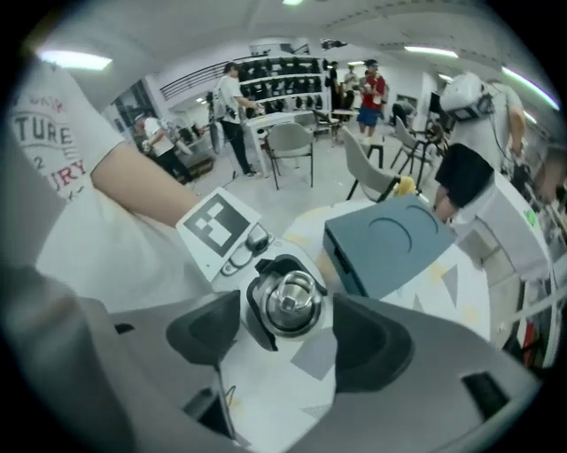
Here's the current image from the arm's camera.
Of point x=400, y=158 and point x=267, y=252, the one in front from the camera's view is point x=267, y=252.
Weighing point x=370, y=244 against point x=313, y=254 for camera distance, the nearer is point x=370, y=244.
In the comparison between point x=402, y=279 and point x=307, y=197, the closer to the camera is point x=402, y=279.
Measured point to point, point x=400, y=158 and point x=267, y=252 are 3.113 m apart.
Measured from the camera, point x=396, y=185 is 0.570 m away.
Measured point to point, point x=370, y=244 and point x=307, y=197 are 1.371 m apart.
